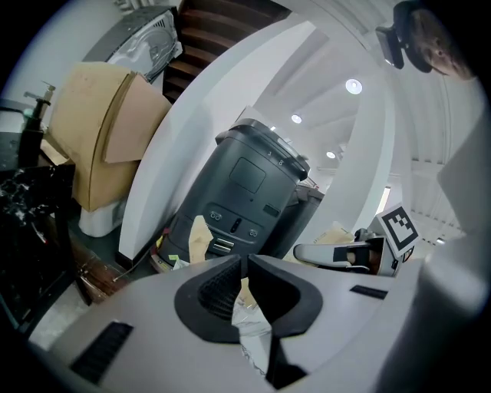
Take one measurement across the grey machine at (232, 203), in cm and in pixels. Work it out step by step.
Real size ≈ 51.0 cm
Edge pixels: (195, 180), (272, 229)
Apparent size = √((272 − 195)² + (229 − 180)²) = 91 px
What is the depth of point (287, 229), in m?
0.892
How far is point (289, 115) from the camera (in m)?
4.566
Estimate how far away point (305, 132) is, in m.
4.937
